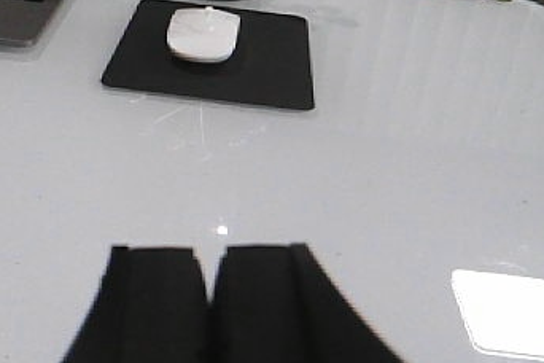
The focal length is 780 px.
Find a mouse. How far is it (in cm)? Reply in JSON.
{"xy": [199, 32], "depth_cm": 64.6}
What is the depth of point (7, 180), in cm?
46.3
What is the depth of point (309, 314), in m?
0.098
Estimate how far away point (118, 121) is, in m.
0.543
